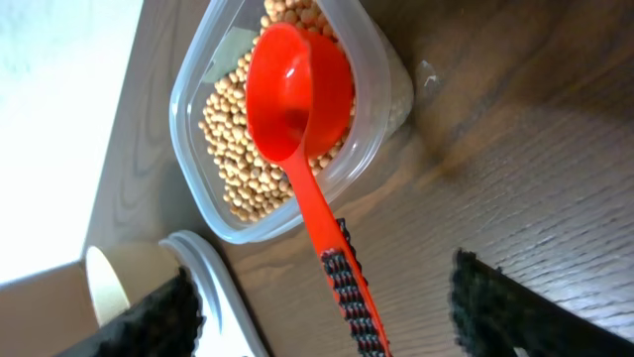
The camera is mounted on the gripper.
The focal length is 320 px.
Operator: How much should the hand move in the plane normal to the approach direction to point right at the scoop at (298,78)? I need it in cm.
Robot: The in-plane displacement from the gripper axis to the scoop at (298,78) amounts to 0.9 cm to the left and 4.8 cm up.
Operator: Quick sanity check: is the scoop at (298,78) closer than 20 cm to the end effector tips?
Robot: yes
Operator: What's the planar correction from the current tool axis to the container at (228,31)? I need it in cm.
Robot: Adjust 4.9 cm to the left and 7.1 cm up.
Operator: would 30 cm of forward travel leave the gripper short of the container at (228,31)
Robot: no
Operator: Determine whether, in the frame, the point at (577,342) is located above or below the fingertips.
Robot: In the frame, the point at (577,342) is below the fingertips.
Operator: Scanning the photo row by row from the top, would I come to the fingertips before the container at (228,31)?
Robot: No.
